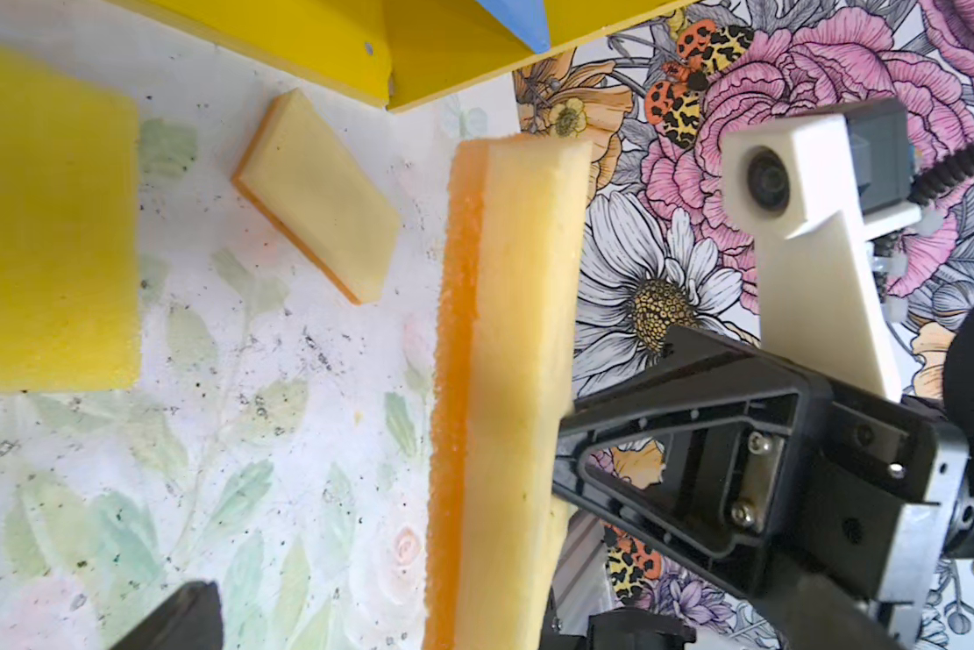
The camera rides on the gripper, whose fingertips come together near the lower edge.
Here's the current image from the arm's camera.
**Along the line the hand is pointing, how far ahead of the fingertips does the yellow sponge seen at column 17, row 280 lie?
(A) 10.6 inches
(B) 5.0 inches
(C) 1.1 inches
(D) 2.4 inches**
B

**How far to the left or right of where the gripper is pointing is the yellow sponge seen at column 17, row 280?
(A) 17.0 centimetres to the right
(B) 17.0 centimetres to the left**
B

